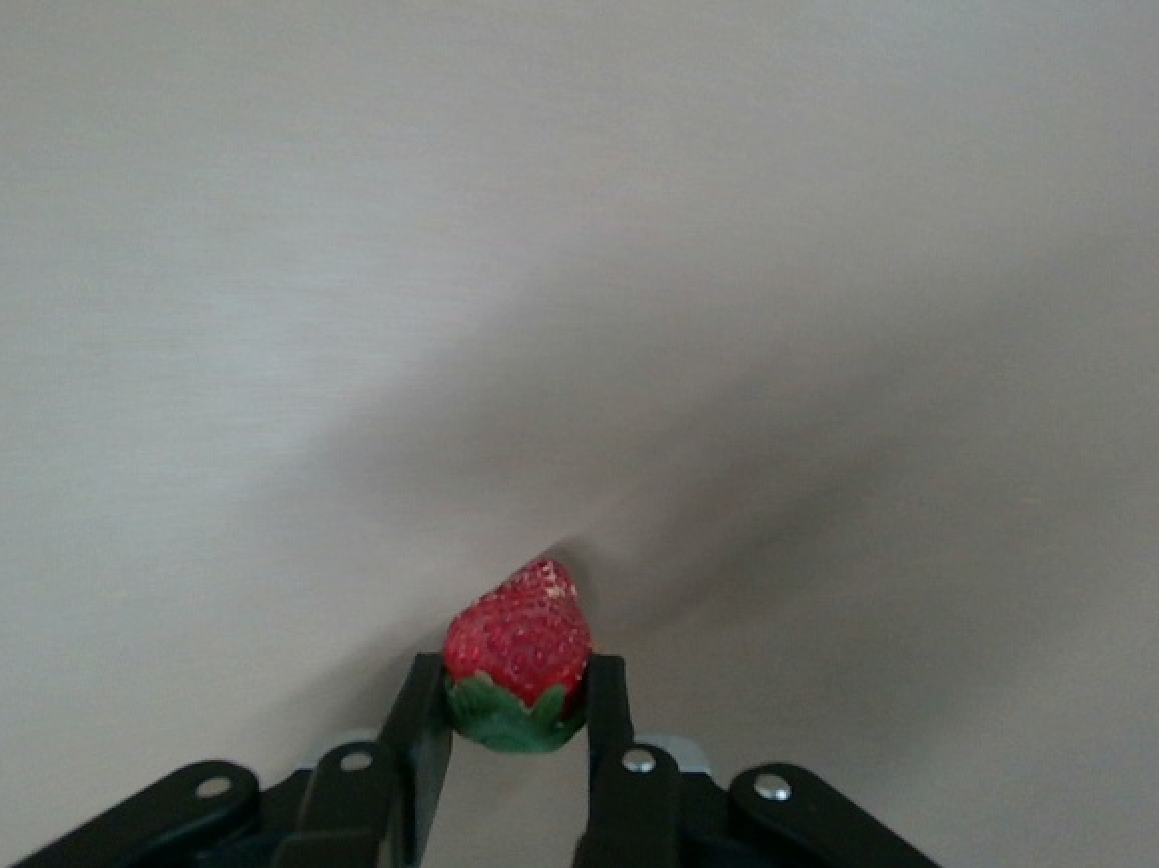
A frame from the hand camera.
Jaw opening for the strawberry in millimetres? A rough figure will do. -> 29
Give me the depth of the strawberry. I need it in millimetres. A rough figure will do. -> 147
